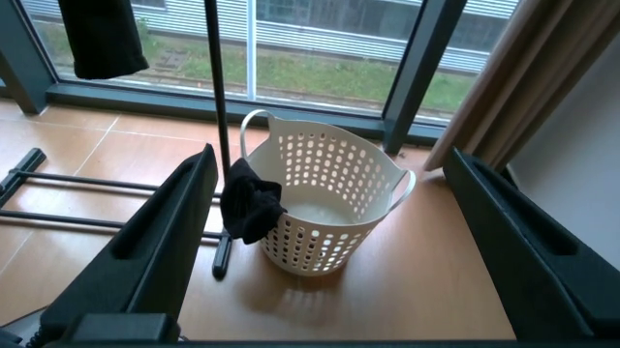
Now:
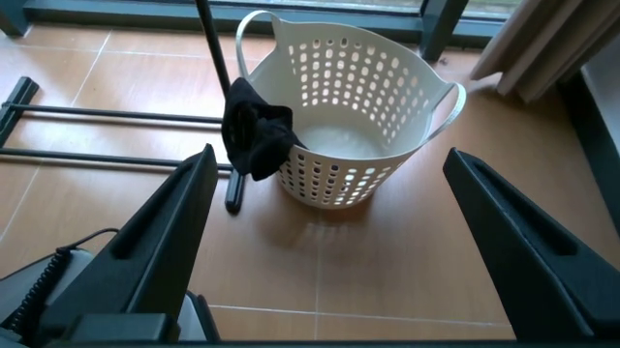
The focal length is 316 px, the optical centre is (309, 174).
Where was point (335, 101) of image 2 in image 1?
[314, 182]
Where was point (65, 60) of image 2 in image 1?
[74, 136]
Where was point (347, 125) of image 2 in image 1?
[323, 203]
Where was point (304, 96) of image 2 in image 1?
[288, 177]
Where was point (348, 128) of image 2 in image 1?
[324, 205]
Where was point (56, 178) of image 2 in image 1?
[49, 240]
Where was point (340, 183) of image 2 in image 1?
[319, 248]
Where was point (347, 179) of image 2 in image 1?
[325, 244]
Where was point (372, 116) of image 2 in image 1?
[344, 196]
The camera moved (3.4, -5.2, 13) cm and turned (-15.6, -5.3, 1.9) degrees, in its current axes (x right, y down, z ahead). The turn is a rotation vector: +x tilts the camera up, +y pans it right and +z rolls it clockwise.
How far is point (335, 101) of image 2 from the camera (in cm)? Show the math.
Same point in image 1: (314, 182)
Lens distortion: small
Without the rotation = (314, 182) rotated by (15.6, 5.3, -1.9) degrees = (343, 93)
Disparity in x = 343 - 335 = 8 px, too small to triangulate
Depth ~ 89.9 cm
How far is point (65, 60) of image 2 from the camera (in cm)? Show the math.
Same point in image 1: (74, 136)
Lens distortion: small
Without the rotation = (74, 136) rotated by (15.6, 5.3, -1.9) degrees = (100, 57)
Disparity in x = 100 - 65 = 35 px
Pixels from centre = 100 - 309 = -209 px
Depth = (focal length * move right - pixels from centre * move ahead) / disparity = (316 * 3.4 - (-209) * 13) / 35 = (1074.4 - (-2717)) / 35 = 3791.4 / 35 = 108.3 cm
